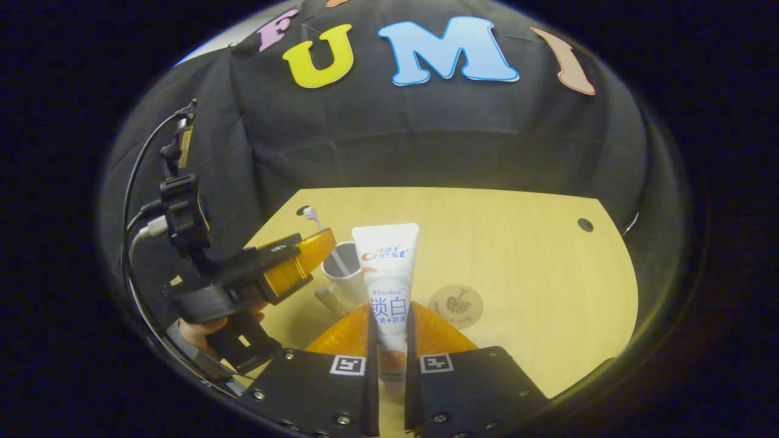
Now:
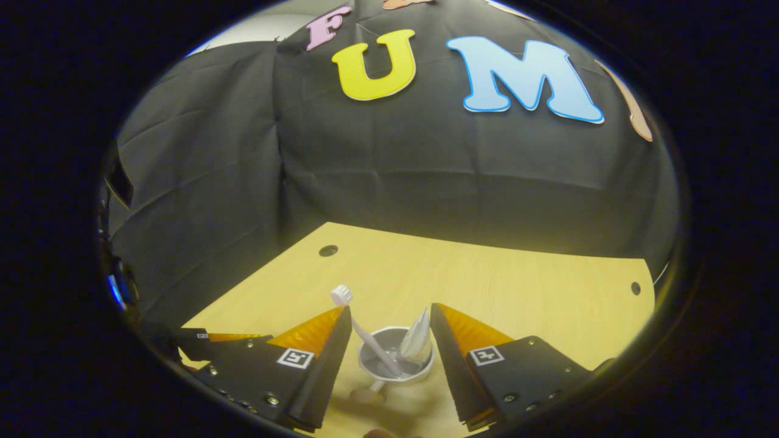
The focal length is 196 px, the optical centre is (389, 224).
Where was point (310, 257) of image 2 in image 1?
[289, 218]
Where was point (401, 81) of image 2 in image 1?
[343, 68]
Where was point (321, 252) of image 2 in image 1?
[298, 212]
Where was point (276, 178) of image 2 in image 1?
[250, 163]
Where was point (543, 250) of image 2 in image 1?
[478, 188]
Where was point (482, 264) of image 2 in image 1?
[421, 201]
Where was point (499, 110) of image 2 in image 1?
[421, 81]
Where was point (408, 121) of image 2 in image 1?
[351, 99]
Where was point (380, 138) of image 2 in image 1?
[331, 115]
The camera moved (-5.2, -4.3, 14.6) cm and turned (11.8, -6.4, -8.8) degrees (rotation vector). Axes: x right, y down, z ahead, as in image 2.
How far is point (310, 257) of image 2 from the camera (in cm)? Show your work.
In image 1: (289, 218)
Lens distortion: too large to triangulate
Depth by eye: about 49.9 cm
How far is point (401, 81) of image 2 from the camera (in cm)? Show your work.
In image 1: (343, 68)
Lens distortion: too large to triangulate
Depth by eye: about 42.8 cm
